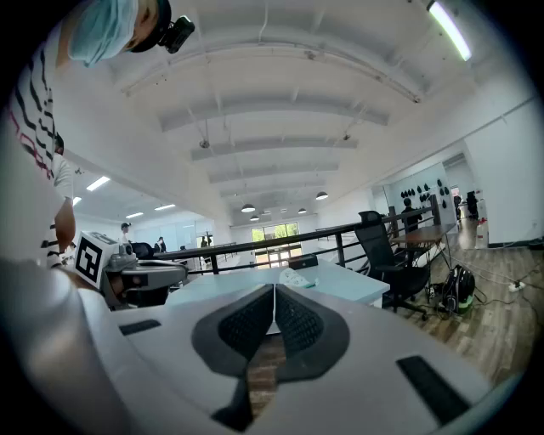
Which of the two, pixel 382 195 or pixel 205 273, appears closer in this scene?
pixel 205 273

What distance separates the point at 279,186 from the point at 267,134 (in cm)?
264.9

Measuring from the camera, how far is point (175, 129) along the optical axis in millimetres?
2097

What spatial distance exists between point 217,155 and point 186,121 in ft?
4.45

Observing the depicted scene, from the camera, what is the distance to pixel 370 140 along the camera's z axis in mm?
3327

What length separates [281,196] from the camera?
6.11m

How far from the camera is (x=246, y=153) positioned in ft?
12.03

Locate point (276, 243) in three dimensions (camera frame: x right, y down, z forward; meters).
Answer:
(0.024, 0.236, 1.311)

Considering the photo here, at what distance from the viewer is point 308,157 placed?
436.9 centimetres

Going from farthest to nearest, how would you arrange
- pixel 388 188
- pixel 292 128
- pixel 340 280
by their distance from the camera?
1. pixel 388 188
2. pixel 292 128
3. pixel 340 280

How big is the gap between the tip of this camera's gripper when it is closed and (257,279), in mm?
845

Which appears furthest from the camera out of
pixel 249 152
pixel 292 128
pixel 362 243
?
pixel 249 152

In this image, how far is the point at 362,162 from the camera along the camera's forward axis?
3.90m

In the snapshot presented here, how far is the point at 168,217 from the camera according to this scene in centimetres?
470.6

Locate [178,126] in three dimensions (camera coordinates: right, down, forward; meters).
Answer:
(-2.060, -2.041, 2.026)

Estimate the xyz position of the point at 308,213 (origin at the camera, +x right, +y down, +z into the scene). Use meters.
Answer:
(1.724, -0.340, 6.287)

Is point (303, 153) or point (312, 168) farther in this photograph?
point (312, 168)

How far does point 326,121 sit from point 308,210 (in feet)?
13.51

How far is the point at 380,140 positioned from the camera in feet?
9.67

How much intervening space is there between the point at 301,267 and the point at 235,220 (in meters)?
5.37

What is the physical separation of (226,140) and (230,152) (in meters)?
0.41

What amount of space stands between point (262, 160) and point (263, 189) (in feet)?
5.22

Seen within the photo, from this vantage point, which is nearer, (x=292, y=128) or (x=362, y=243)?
(x=362, y=243)

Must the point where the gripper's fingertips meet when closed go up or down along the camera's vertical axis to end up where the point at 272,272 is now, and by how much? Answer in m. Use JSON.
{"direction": "down", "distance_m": 0.370}

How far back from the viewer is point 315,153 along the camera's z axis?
13.635 ft

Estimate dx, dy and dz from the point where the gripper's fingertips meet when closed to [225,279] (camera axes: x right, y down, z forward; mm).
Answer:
(-390, 425, 855)

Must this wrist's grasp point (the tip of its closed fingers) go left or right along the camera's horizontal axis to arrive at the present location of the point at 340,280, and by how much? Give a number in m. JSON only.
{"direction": "right", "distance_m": 0.358}
